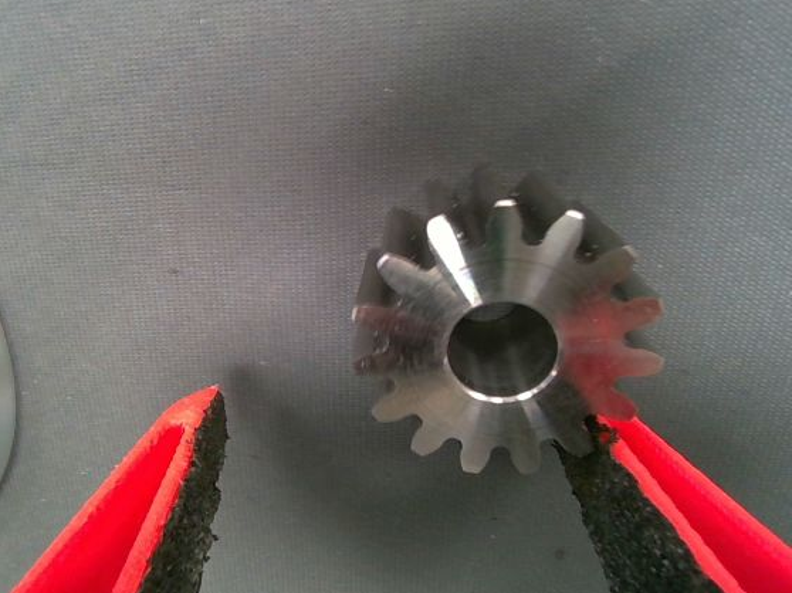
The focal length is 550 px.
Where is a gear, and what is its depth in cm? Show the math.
Pixel: (531, 325)
Endpoints: (361, 334), (625, 334)
Size in pixels = 625 - 361 = 264 px
Actual size: about 4.4 cm
Distance from the camera = focal length * actual size / size in pixels = 550 * 4.4 / 264 = 9.2 cm
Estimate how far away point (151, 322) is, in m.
0.108
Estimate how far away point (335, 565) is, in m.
0.125
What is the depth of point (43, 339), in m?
0.114
